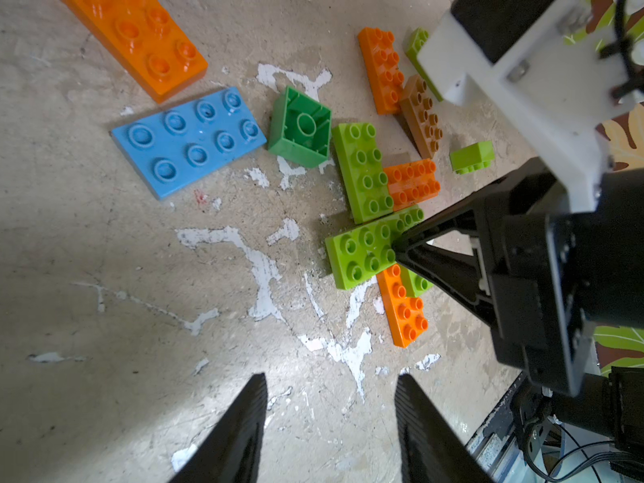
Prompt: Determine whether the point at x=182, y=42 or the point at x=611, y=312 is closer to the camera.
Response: the point at x=611, y=312

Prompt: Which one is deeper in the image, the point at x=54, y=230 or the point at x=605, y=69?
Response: the point at x=54, y=230

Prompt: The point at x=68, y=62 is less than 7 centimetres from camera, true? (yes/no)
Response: no

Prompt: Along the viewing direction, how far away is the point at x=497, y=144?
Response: around 36.2 centimetres

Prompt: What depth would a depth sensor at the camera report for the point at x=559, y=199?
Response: around 8.8 centimetres

